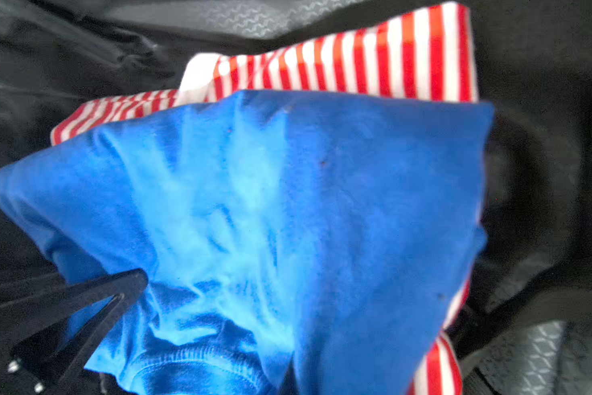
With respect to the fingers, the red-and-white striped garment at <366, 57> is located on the right.
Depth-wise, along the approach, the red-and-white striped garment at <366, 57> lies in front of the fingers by 56 mm.
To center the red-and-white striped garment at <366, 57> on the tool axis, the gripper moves 20 mm to the right and 84 mm up.
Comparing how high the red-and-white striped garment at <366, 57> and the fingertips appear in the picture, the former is higher.
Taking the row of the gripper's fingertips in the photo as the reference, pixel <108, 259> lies above it.
